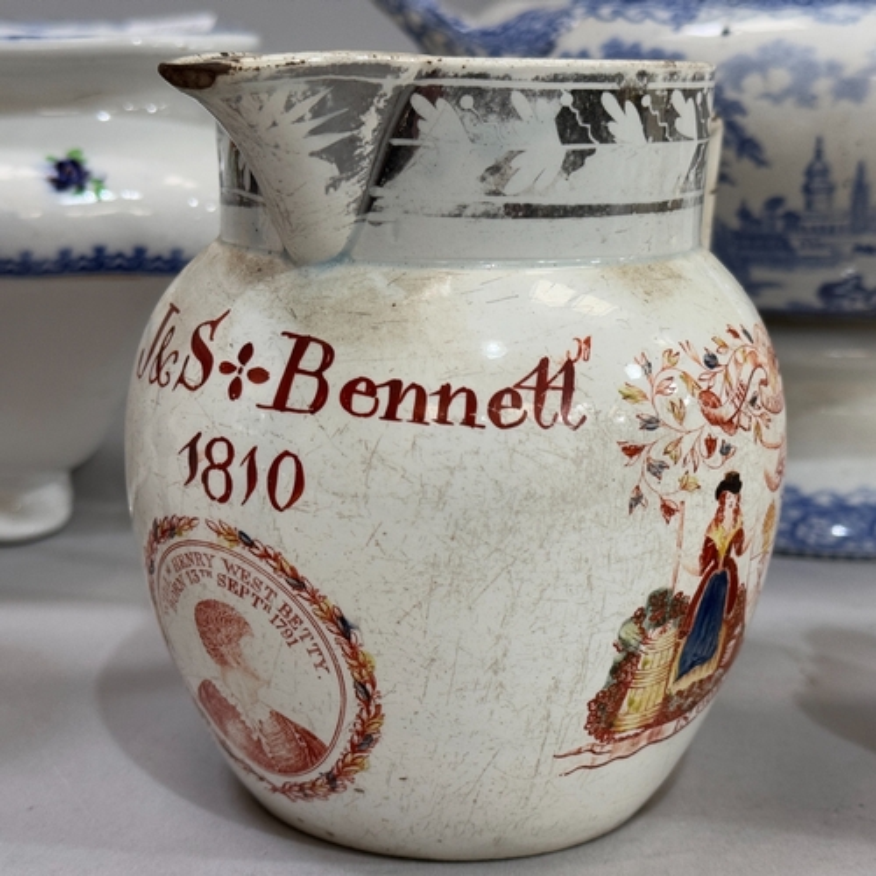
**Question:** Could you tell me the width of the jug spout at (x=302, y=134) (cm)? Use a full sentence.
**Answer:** The physical width of the jug spout at (x=302, y=134) comes out to 3.9cm.

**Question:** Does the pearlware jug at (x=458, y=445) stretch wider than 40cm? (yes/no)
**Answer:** no

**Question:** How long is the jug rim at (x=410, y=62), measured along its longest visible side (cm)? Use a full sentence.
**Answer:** Lengthwise, the jug rim at (x=410, y=62) comes in at around 10.9cm.

